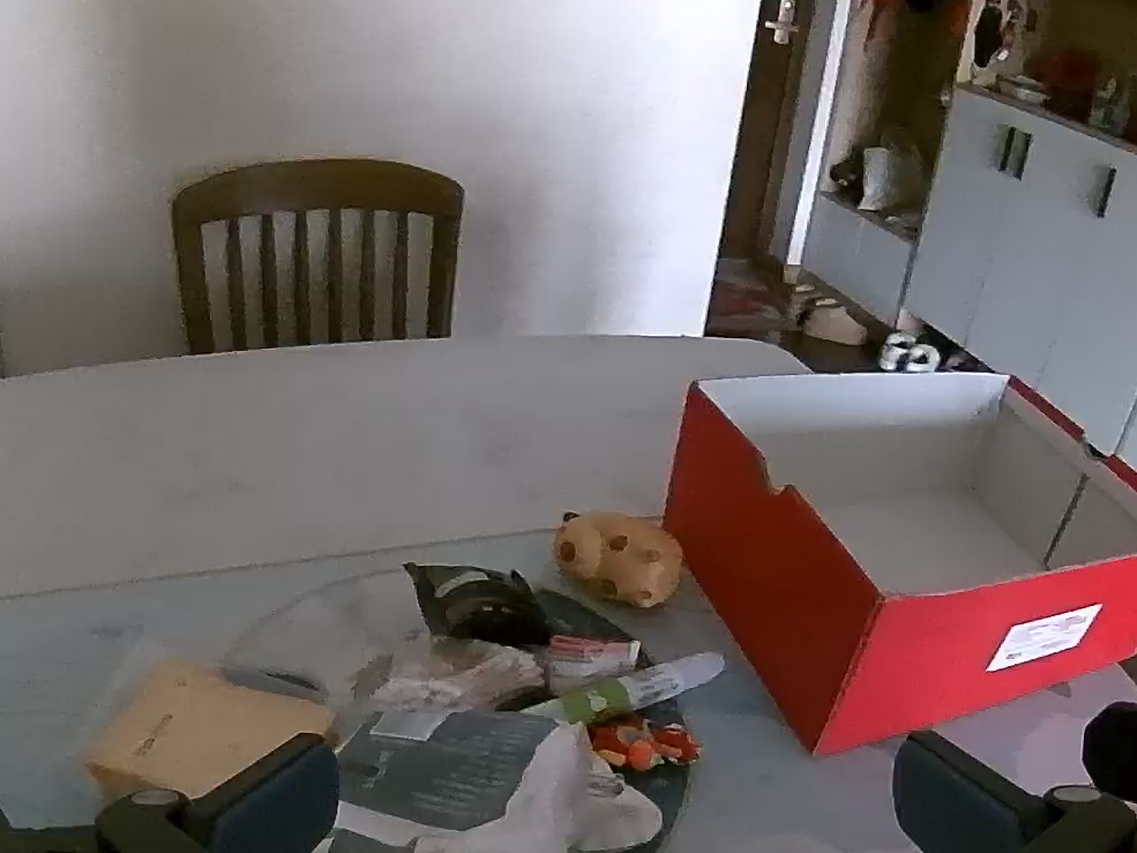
**Looking at the picture, what's the actual width of the dark packet at (463, 601)? Answer in inches.**
1.5

**how long is the thing, the dark packet at (463, 601)
Answer in inches.**
2.8

**distance camera the dark packet at (463, 601)
Answer in inches.**
17.5

